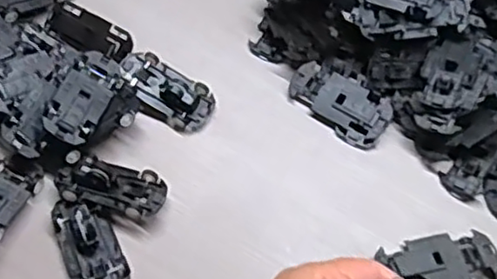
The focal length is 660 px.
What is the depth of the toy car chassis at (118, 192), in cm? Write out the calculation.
Opposite edges: (57, 172), (165, 201)
Real size ≈ 6.5 cm
Apparent size = √((165 − 57)² + (201 − 172)²) = 112 px
Distance = focal length × real size / apparent size = 660 × 6.5 / 112 = 38.3 cm
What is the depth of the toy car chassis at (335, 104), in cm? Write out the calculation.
Opposite edges: (301, 65), (384, 132)
Real size ≈ 6.8 cm
Apparent size = √((384 − 301)² + (132 − 65)²) = 107 px
Distance = focal length × real size / apparent size = 660 × 6.8 / 107 = 41.9 cm
